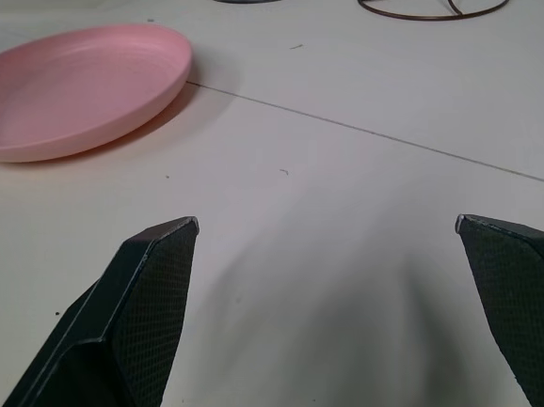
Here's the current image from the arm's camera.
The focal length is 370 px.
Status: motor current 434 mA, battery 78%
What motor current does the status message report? 434 mA
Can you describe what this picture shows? Two dark gripper fingers reach over a white surface with a pink dish at the upper left and part of a thin wire object at the top right.
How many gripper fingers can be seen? Two gripper fingers
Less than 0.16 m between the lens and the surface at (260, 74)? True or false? false
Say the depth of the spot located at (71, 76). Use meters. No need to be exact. 0.34 m
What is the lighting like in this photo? The lighting is soft, with faint, blurry shadows on the surface.
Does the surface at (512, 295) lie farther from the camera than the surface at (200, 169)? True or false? false
